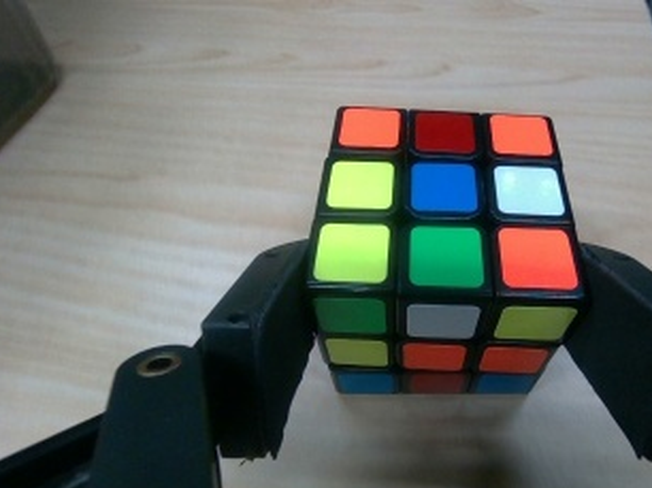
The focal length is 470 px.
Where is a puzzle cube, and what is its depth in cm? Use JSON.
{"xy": [444, 246], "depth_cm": 8.5}
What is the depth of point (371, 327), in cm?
8.8
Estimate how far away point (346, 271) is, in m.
0.08
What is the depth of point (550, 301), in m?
0.08
